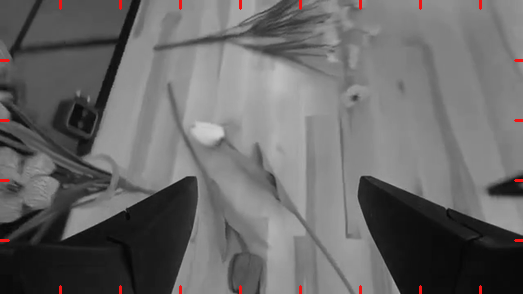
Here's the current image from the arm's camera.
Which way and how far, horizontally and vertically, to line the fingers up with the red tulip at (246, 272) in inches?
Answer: Left: 0.9 inches, down: 5.1 inches.
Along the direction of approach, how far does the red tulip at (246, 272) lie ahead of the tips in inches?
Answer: 3.2 inches.
